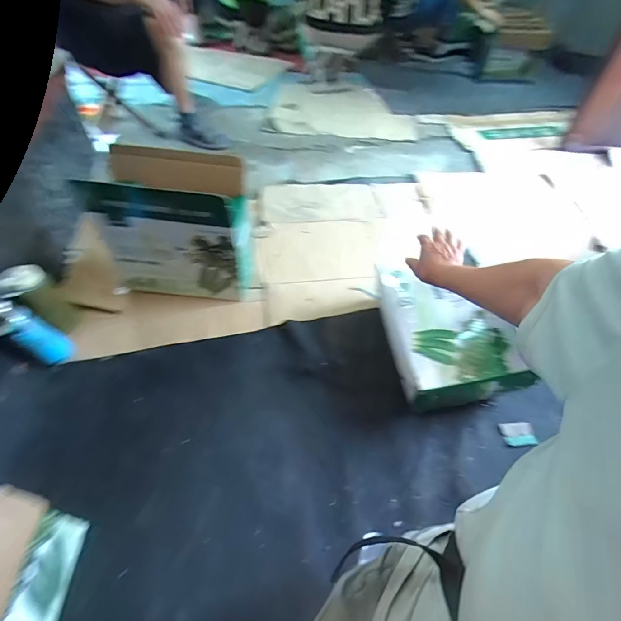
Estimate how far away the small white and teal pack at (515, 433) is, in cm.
79.1
